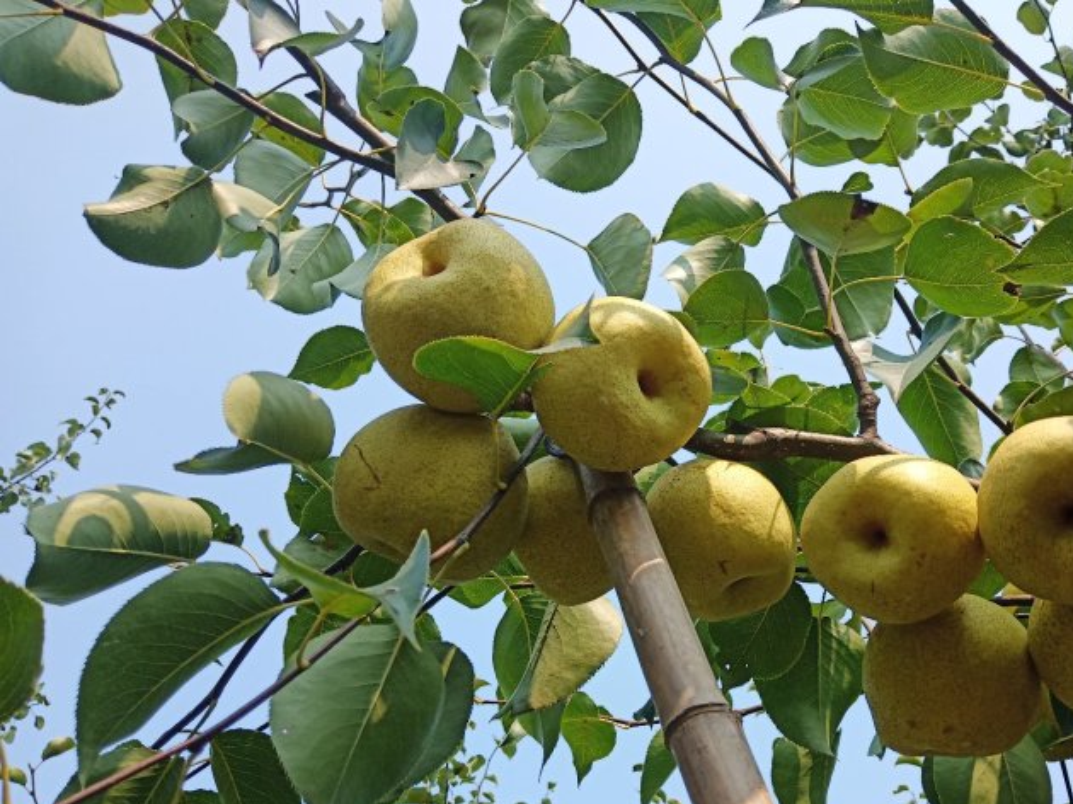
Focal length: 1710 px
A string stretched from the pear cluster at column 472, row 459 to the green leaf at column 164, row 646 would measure 15.1 centimetres.
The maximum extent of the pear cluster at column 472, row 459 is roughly 21.5 centimetres.
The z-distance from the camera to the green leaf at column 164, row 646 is 66.1 centimetres.
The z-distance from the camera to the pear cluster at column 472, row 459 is 73.0 centimetres.
